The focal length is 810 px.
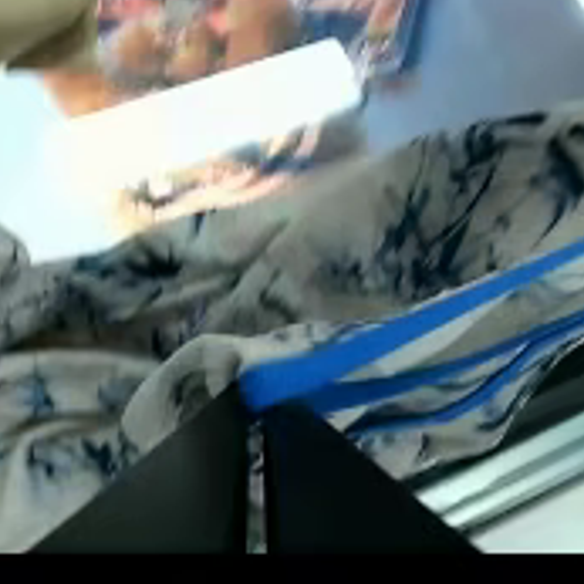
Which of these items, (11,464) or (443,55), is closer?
(11,464)

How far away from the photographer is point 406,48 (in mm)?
625

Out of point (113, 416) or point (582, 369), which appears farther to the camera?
point (582, 369)

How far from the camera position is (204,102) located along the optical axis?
1.911ft

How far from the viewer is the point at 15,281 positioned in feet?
1.588

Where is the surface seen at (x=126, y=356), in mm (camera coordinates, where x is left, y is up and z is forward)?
(101, -39, 491)

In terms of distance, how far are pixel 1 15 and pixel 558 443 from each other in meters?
0.474

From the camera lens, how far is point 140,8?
1.938 feet

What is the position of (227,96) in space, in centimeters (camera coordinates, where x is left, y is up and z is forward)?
(4.7, 14.3, 58.8)

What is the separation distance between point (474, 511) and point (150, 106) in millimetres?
361

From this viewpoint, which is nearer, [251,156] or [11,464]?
[11,464]

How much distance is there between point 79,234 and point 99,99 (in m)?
0.102

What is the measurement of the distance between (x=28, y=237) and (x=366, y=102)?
0.868ft

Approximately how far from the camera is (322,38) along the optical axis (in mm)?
614

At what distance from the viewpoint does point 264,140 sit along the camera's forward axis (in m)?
0.583

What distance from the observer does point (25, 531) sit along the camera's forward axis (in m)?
0.451

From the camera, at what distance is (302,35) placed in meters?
0.611

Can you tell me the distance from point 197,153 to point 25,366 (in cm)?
19.7

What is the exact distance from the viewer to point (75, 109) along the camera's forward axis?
1.839 feet

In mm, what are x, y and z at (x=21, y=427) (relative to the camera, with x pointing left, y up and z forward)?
(158, -79, 467)

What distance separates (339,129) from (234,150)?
0.080 m
